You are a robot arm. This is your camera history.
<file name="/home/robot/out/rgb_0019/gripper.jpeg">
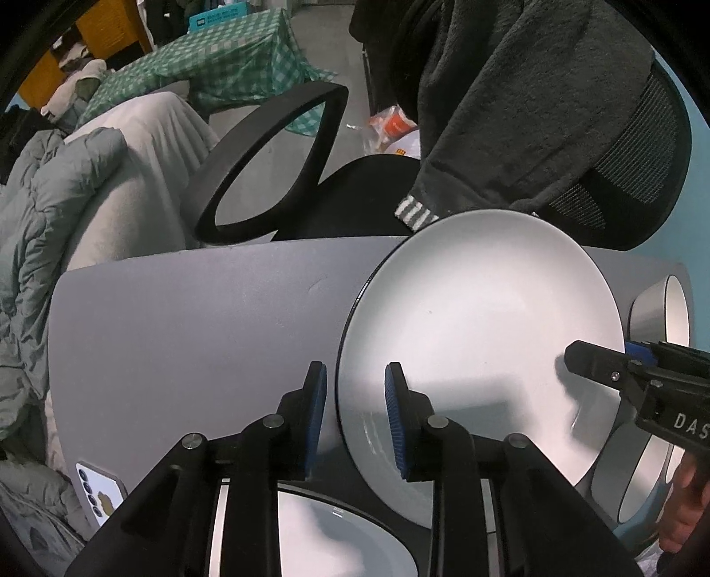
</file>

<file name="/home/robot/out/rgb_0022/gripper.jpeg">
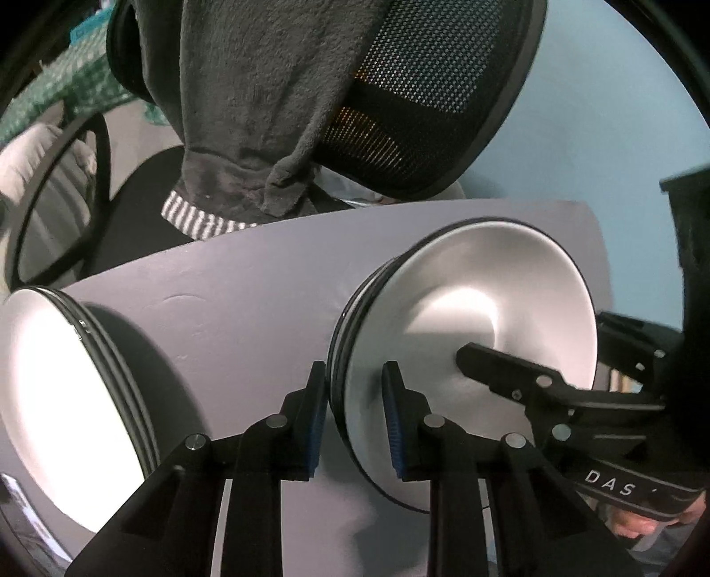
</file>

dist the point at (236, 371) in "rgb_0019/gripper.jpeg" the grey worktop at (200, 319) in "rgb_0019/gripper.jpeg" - 4.0cm
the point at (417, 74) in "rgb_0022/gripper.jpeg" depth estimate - 15.9cm
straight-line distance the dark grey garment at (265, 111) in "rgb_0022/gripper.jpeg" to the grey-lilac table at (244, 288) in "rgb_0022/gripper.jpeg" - 20.8cm
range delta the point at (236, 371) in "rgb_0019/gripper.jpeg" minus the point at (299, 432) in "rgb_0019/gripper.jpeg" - 7.3cm
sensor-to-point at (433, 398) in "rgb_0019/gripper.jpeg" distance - 13.1cm
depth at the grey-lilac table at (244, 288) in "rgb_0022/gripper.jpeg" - 15.0cm
